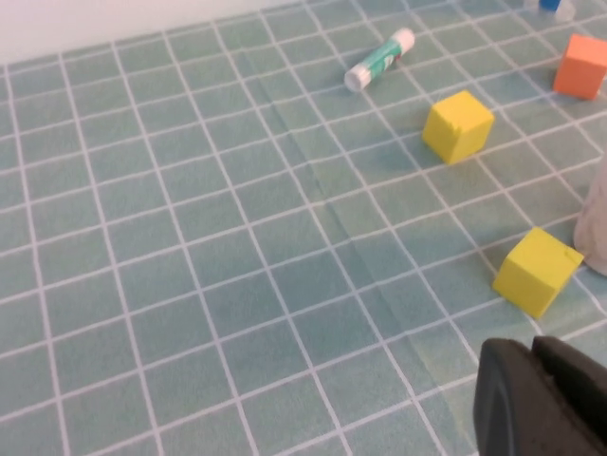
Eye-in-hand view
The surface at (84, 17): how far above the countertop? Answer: About 2.9cm
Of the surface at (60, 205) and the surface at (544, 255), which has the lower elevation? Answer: The surface at (60, 205)
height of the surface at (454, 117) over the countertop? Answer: About 3.6cm
